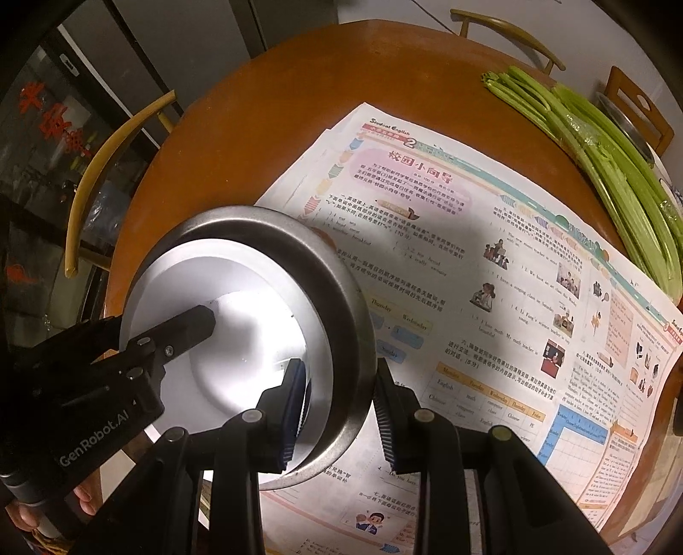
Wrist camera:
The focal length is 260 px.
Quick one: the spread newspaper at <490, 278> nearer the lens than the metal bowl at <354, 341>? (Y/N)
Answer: N
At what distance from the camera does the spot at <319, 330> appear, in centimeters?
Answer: 9.5 cm
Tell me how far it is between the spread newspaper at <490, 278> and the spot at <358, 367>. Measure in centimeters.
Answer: 13.9 cm
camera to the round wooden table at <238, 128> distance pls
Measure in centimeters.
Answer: 23.6 cm
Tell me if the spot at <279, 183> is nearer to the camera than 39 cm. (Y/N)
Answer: Y
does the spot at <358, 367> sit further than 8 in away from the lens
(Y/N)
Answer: N
